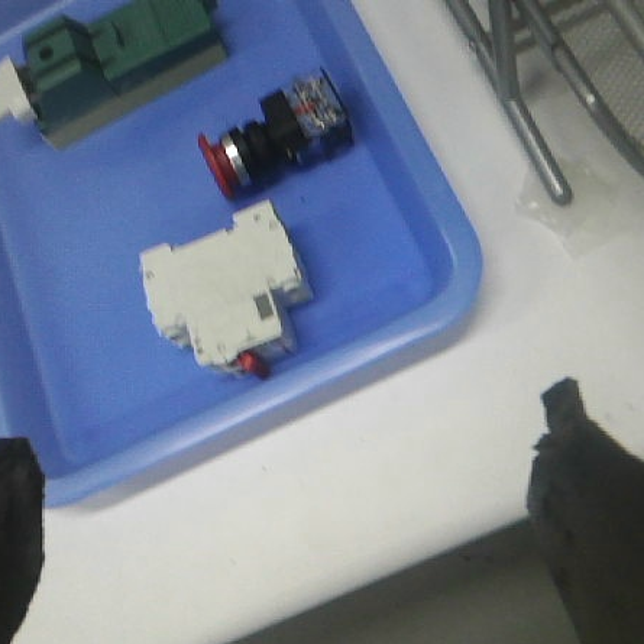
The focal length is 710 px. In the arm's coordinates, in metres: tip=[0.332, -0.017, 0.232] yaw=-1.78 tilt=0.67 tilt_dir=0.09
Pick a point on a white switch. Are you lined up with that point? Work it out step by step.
White switch: at (220, 290)
Spot straight below the gripper: (377, 524)
Gap right in the picture ≈ -0.069 m
Gap up in the picture ≈ 0.104 m
Picture right, in the arm's axes = (cos(yaw), sin(yaw)) = (cos(-1.78), sin(-1.78)) = (-0.208, -0.978)
Picture up, in the arm's axes = (-sin(yaw), cos(yaw)) = (0.978, -0.208)
Move = gap right · picture right + gap up · picture up = -0.069 · (-0.208, -0.978) + 0.104 · (0.978, -0.208) = (0.116, 0.046) m
Goal = tip + move = (0.332, -0.017) + (0.116, 0.046) = (0.448, 0.029) m
Distance to move = √(0.116² + 0.046²) = 0.125 m
Lined up (within 0.02 m)? 0.125 ≥ 0.02, so no
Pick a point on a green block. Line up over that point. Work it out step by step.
Green block: at (119, 61)
Spot straight below the gripper: (377, 524)
Gap right in the picture ≈ -0.133 m
Gap up in the picture ≈ 0.236 m
Picture right, in the arm's axes = (cos(yaw), sin(yaw)) = (cos(-1.78), sin(-1.78)) = (-0.208, -0.978)
Picture up, in the arm's axes = (-sin(yaw), cos(yaw)) = (0.978, -0.208)
Move = gap right · picture right + gap up · picture up = -0.133 · (-0.208, -0.978) + 0.236 · (0.978, -0.208) = (0.258, 0.081) m
Goal = tip + move = (0.332, -0.017) + (0.258, 0.081) = (0.590, 0.064) m
Distance to move = √(0.258² + 0.081²) = 0.270 m
Already lined up (within 0.02 m)? 0.270 ≥ 0.02, so no
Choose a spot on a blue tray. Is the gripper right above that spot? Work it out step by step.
Blue tray: at (430, 217)
Spot straight below the gripper: (377, 524)
Gap right in the picture ≈ 0.028 m
Gap up in the picture ≈ 0.139 m
Picture right, in the arm's axes = (cos(yaw), sin(yaw)) = (cos(-1.78), sin(-1.78)) = (-0.208, -0.978)
Picture up, in the arm's axes = (-sin(yaw), cos(yaw)) = (0.978, -0.208)
Move = gap right · picture right + gap up · picture up = 0.028 · (-0.208, -0.978) + 0.139 · (0.978, -0.208) = (0.130, -0.056) m
Goal = tip + move = (0.332, -0.017) + (0.130, -0.056) = (0.462, -0.073) m
Distance to move = √(0.130² + (-0.056)²) = 0.142 m
Lined up (within 0.02 m)? 0.142 ≥ 0.02, so no
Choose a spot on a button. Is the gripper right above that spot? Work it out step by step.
Button: at (274, 129)
Spot straight below the gripper: (377, 524)
Gap right in the picture ≈ -0.048 m
Gap up in the picture ≈ 0.190 m
Picture right, in the arm's axes = (cos(yaw), sin(yaw)) = (cos(-1.78), sin(-1.78)) = (-0.208, -0.978)
Picture up, in the arm's axes = (-sin(yaw), cos(yaw)) = (0.978, -0.208)
Move = gap right · picture right + gap up · picture up = -0.048 · (-0.208, -0.978) + 0.190 · (0.978, -0.208) = (0.196, 0.007) m
Goal = tip + move = (0.332, -0.017) + (0.196, 0.007) = (0.528, -0.010) m
Distance to move = √(0.196² + 0.007²) = 0.196 m
Lined up (within 0.02 m)? 0.196 ≥ 0.02, so no
